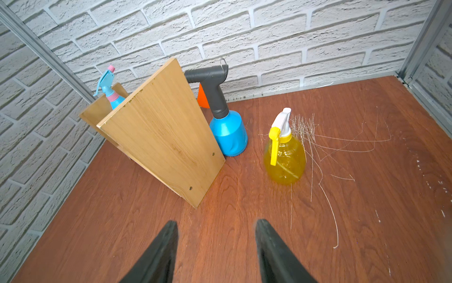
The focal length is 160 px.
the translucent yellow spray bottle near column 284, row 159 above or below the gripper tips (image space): above
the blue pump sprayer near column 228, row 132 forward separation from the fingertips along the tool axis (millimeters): 307
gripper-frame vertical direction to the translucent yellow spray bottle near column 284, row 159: down
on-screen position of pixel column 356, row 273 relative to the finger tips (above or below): below
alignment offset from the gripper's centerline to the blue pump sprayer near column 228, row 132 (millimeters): right by 24, down by 79
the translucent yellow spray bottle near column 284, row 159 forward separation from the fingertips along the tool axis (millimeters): 213
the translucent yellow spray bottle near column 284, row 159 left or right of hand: right
